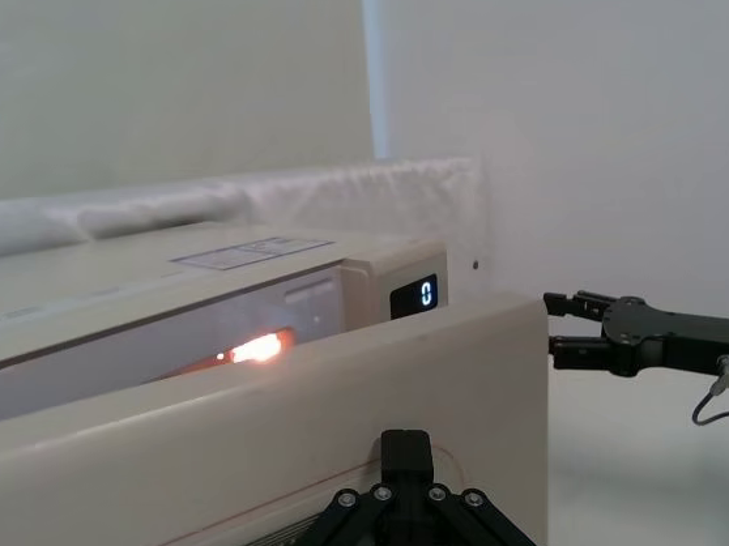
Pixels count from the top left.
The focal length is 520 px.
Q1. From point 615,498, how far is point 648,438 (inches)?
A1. approximately 4.3 inches

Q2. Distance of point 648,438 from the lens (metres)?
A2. approximately 0.532 metres

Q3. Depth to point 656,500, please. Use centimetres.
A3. approximately 44.6 centimetres

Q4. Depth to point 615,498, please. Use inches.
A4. approximately 17.9 inches

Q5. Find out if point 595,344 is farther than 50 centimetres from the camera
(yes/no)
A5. no

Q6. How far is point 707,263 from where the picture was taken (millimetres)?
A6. approximately 790 millimetres

